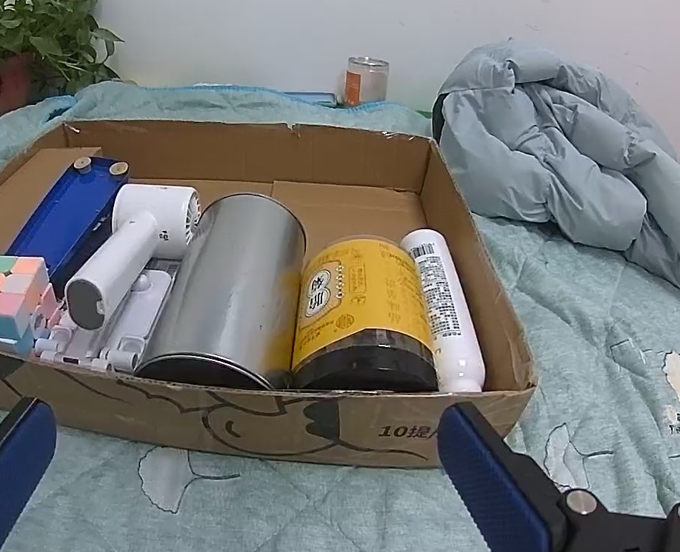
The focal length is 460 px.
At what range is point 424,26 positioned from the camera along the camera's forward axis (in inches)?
34.21

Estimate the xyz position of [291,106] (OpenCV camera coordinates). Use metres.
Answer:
(-0.084, -0.324, 0.825)

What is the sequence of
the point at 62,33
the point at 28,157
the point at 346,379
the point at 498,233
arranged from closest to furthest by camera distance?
the point at 346,379 → the point at 28,157 → the point at 498,233 → the point at 62,33

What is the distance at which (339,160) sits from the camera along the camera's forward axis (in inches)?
20.21

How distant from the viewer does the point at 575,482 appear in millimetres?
259

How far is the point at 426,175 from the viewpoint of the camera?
51.3cm

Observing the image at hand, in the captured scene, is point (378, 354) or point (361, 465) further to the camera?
point (361, 465)

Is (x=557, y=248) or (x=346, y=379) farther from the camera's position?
(x=557, y=248)

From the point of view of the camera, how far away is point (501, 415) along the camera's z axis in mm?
239

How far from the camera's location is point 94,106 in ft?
2.299

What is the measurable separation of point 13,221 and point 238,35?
28.85 inches

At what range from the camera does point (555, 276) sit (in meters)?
0.453

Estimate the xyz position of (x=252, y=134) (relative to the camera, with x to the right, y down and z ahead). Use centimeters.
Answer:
(-9.5, -16.1, 49.3)

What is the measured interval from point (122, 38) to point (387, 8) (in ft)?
1.937

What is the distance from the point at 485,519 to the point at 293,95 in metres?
0.958

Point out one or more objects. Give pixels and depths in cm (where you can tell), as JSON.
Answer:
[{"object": "blue tray", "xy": [64, 216], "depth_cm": 30.1}, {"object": "white handheld fan", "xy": [130, 250], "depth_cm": 26.0}, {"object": "shallow cardboard box", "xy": [166, 412], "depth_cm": 22.7}, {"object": "metal can", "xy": [232, 284], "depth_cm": 25.7}, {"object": "glass jar", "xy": [367, 80]}, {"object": "white tube", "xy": [445, 306], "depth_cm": 31.8}]

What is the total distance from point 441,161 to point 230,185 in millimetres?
244

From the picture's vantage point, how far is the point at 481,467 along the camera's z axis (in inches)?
3.50
